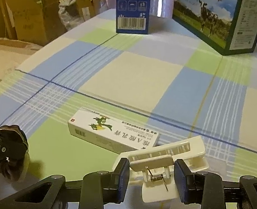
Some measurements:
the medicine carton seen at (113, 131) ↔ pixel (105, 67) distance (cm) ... 20
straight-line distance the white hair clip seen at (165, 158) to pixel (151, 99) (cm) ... 22
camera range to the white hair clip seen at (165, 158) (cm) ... 15
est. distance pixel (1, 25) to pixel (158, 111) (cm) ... 143
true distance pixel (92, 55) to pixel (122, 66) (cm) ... 9
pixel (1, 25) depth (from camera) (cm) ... 122
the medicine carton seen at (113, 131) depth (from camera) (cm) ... 28
